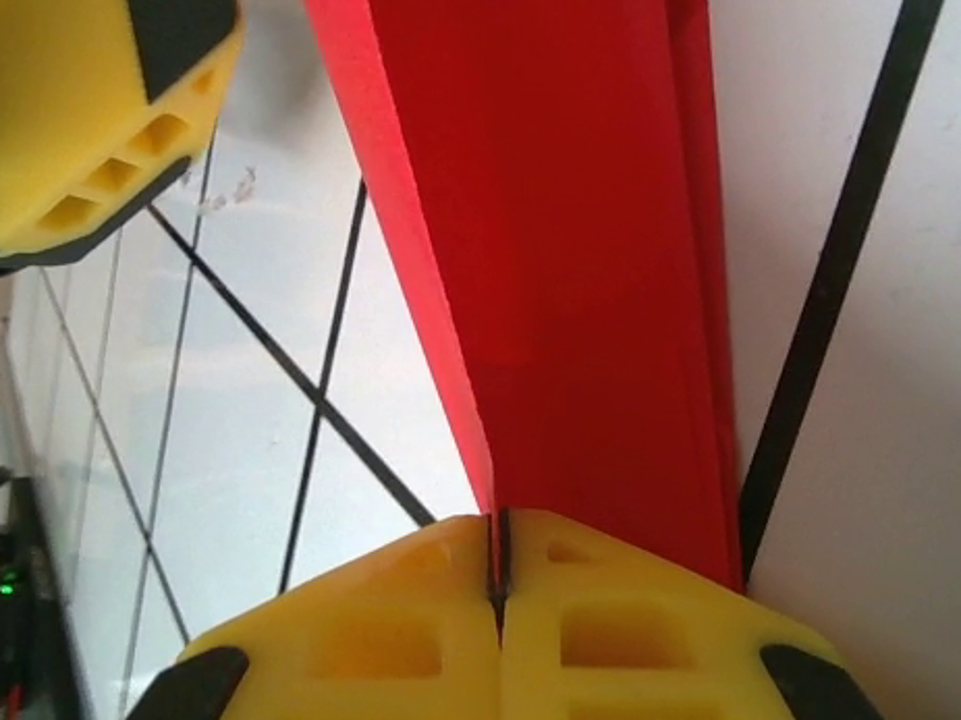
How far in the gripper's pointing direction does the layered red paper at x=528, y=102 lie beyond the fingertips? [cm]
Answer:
about 3.6 centimetres
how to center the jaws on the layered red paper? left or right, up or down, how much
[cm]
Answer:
0.4 centimetres right, 4.3 centimetres up
